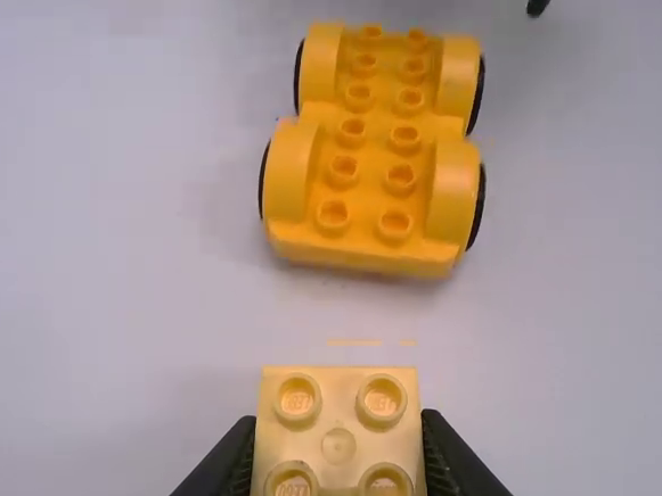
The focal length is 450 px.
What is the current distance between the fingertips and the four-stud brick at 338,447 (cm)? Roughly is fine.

Around 1 cm, I'd say.

